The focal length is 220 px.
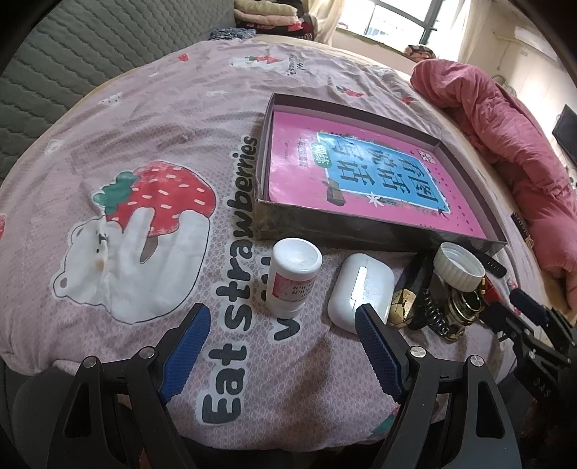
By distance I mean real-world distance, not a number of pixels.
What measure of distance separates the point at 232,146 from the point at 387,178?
0.18 metres

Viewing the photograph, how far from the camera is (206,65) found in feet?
1.26

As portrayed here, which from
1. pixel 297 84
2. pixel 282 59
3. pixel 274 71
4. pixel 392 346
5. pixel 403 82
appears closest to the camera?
pixel 392 346

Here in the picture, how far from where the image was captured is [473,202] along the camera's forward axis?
9.21 inches

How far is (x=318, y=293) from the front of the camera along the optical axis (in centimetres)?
15.1

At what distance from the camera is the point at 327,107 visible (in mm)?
276

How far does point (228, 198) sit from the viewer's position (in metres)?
0.18

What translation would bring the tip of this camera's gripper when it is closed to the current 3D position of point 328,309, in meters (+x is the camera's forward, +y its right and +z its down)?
(0.011, 0.029, 0.007)

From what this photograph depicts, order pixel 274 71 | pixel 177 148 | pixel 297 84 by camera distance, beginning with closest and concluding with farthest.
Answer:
pixel 177 148, pixel 297 84, pixel 274 71

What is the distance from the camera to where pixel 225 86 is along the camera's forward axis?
320 millimetres

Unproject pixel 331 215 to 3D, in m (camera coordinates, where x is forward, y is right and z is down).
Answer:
(0.143, 0.031, -0.021)

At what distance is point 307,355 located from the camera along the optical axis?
0.13m

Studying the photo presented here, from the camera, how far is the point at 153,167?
0.18 meters

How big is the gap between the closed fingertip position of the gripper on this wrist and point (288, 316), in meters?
0.01

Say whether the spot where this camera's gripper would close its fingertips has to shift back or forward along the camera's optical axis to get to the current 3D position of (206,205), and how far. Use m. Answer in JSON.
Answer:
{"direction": "forward", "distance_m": 0.036}

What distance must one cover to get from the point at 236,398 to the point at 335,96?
48.7 centimetres

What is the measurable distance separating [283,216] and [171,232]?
82 millimetres

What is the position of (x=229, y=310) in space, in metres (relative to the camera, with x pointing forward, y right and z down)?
(0.131, -0.034, 0.039)

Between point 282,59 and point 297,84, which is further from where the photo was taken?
point 282,59

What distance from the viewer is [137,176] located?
0.557 feet

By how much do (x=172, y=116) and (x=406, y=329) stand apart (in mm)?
349

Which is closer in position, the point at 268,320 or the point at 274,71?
the point at 268,320

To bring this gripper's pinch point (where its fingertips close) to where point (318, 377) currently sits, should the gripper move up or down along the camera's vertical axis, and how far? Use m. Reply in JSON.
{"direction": "down", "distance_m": 0.047}

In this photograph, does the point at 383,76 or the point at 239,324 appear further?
the point at 383,76

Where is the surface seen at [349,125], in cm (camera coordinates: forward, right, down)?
(29.3, 9.9, -18.6)

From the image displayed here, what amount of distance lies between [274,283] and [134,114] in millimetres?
318
